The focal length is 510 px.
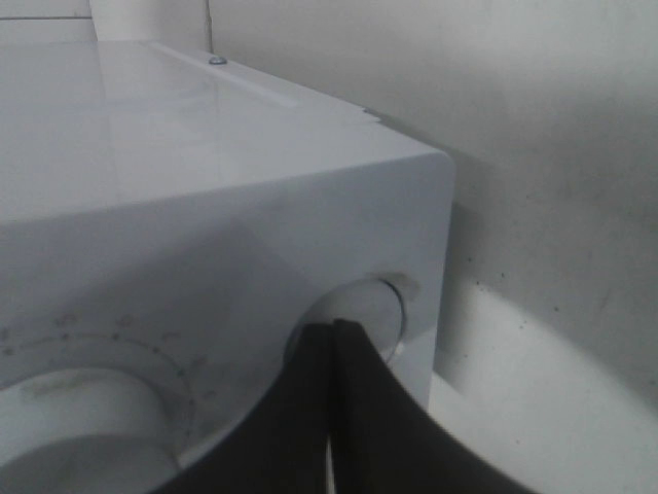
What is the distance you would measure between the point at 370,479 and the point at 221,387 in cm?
5.6

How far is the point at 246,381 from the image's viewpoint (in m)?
0.11

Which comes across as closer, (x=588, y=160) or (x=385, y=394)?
(x=385, y=394)

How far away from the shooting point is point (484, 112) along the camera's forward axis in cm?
13.3

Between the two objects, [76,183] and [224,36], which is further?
[224,36]

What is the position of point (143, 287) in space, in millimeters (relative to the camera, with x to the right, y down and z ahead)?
(-33, 11, 93)

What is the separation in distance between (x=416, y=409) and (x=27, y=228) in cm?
6.7

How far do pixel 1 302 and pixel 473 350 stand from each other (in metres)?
0.12

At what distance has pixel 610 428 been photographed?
0.384 ft

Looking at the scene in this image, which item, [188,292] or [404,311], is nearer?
[188,292]

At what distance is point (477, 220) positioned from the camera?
0.468ft

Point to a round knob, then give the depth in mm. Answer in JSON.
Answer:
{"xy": [360, 315], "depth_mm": 122}

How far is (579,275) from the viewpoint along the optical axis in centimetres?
11.7

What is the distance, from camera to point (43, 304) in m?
0.09

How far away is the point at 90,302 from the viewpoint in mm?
89

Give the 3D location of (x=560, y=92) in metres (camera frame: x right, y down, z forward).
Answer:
(0.050, -0.029, 0.112)

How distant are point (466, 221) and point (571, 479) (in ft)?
0.23

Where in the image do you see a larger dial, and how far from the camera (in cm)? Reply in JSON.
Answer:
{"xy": [82, 411], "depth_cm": 8.4}

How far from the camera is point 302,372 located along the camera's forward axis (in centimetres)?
9.2
